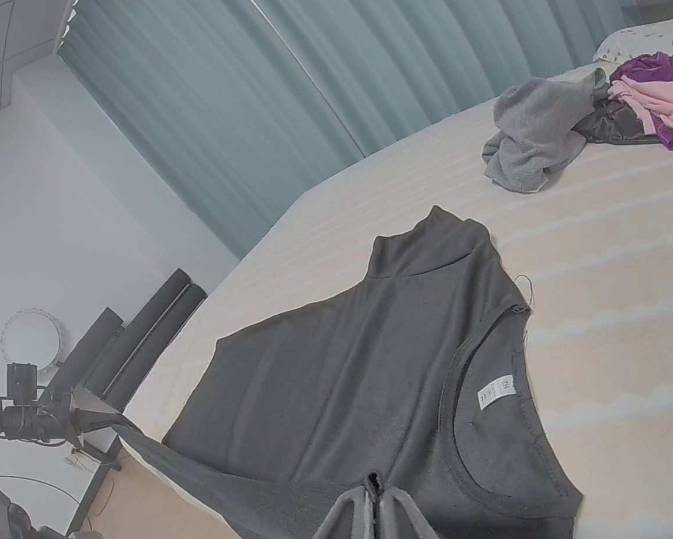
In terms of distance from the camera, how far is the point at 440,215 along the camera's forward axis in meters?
0.462

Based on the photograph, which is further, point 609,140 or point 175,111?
point 175,111

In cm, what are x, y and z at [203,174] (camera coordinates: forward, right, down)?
(234.0, -105.1, -77.3)

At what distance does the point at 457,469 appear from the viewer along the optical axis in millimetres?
163

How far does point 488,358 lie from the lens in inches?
8.83

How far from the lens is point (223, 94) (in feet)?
6.043

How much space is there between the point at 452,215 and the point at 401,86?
4.439ft

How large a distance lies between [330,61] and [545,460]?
1.859m

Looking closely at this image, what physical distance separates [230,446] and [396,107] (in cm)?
168.6

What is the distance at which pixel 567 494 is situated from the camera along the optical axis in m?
0.109

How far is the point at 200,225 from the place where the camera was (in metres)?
2.643

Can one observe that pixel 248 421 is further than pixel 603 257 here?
Yes

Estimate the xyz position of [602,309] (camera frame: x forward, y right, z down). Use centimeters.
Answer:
(18.9, 21.3, 2.2)

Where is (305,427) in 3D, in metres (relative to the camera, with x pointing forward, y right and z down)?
(0.288, -0.035, 0.163)

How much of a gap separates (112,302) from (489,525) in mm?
2670

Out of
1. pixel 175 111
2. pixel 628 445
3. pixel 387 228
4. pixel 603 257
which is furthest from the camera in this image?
pixel 175 111

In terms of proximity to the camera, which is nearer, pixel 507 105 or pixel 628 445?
pixel 628 445

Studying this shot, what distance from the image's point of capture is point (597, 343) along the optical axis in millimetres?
172

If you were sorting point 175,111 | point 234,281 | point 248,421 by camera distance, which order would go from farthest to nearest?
point 175,111, point 234,281, point 248,421

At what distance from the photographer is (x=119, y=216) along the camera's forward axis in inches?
86.41

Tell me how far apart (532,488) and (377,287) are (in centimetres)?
30.9

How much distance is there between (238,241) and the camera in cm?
273.1

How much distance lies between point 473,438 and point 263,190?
89.67 inches
